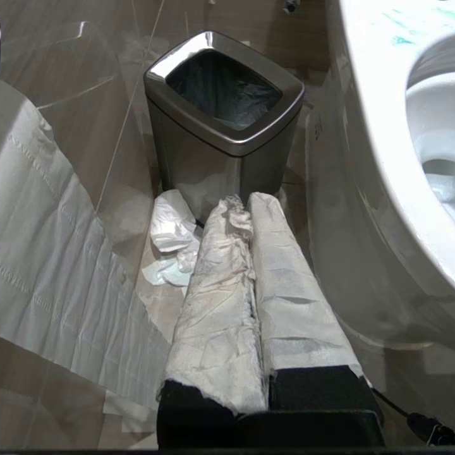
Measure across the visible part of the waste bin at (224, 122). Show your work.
Real span ~ 24.4 cm
Endpoints: (154, 136), (299, 109)
Span in the image = sqrt((299 - 154)**2 + (136 - 109)**2) = 147 px
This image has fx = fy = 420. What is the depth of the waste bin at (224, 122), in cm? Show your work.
Depth = focal length * real span / span in the image = 420 * 24.4 / 147 = 69.7 cm
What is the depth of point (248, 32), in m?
1.015
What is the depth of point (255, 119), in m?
0.719
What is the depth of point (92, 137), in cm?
51.1
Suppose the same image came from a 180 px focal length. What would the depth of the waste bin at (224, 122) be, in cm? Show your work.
Depth = focal length * real span / span in the image = 180 * 24.4 / 147 = 29.9 cm
